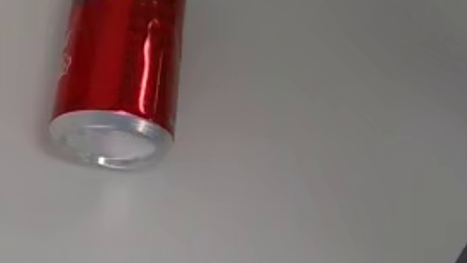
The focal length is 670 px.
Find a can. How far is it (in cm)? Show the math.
Location: (118, 89)
Edges: (68, 30), (180, 50)
Span in pixels = √((180 - 68)² + (50 - 30)²) = 114 px
Real span ≈ 4.7 cm
Depth = focal length · real span / span in pixels = 670 · 4.7 / 114 = 27.6 cm
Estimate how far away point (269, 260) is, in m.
0.290
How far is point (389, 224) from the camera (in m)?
0.302
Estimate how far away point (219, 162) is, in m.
0.305
